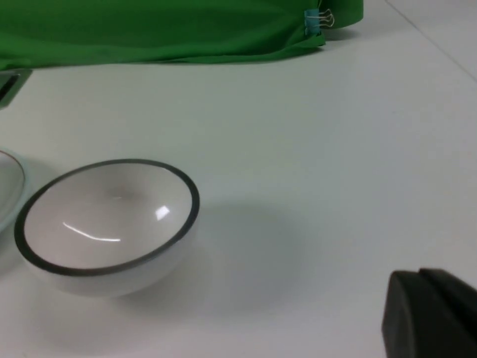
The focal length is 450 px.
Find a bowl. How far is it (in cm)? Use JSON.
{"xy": [107, 222], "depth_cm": 32.4}
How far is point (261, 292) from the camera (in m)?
0.30
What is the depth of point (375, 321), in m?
0.28
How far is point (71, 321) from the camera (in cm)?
28.7
